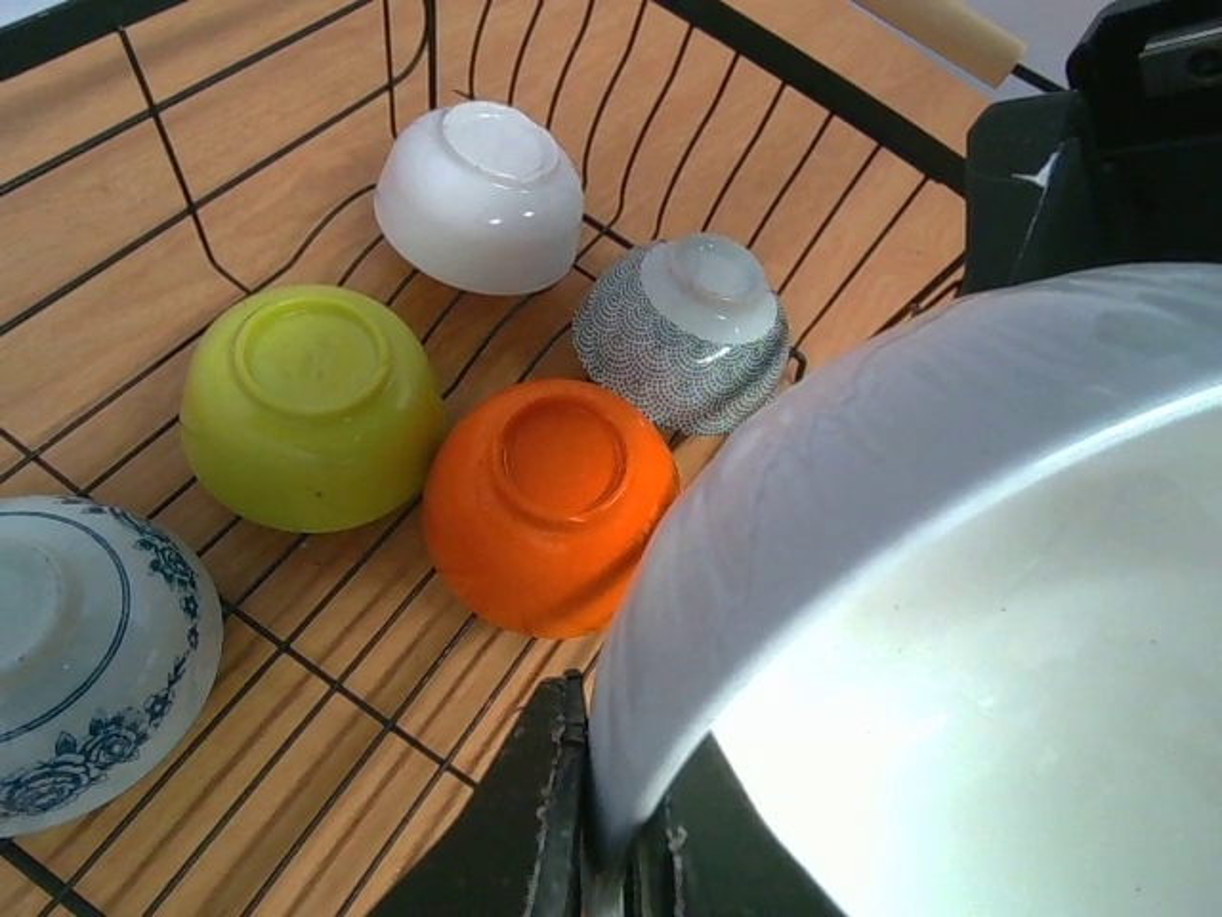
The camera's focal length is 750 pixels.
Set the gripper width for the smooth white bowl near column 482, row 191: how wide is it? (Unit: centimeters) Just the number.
10.2
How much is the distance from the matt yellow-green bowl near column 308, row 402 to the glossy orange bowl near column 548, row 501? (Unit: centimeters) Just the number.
10.1
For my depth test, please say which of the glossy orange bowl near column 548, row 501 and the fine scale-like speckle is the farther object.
fine scale-like speckle
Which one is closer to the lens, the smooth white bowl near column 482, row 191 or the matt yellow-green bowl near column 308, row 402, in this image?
matt yellow-green bowl
